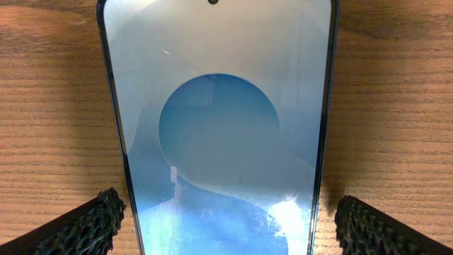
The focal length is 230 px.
**Question:** From the wrist camera view, how far is the phone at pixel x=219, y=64 from the fingertips, in inches? Answer in a sentence.
**Answer:** The phone sits 2 inches from the gripper's fingertips.

